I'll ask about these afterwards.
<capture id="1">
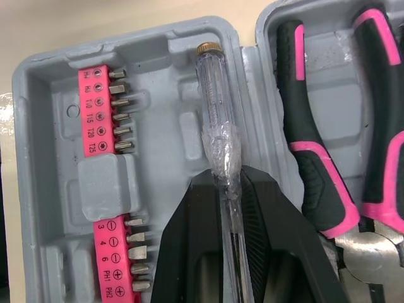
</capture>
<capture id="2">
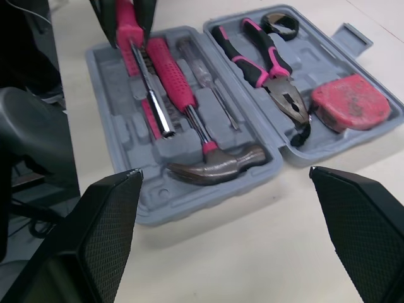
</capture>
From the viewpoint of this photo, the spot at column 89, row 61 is 9.7 inches away.
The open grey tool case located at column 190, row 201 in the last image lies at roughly 6.8 inches from the camera.
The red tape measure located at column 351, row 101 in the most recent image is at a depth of 8.6 inches.
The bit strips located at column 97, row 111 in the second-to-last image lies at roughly 5.0 inches from the camera.
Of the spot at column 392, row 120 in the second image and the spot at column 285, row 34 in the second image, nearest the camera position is the spot at column 392, row 120 in the second image.
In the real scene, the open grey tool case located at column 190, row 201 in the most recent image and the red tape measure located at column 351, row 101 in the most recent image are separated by 6.6 inches, point to point.
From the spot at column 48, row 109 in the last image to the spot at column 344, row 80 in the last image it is 15.0 inches.
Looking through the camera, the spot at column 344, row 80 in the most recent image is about 9.3 inches away.
